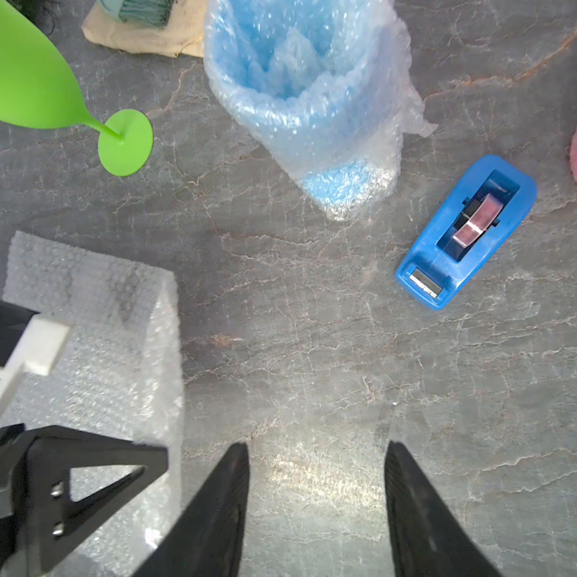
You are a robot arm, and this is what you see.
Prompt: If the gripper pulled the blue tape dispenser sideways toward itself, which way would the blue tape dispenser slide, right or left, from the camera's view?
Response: left

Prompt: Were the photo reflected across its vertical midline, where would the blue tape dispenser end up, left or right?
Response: left

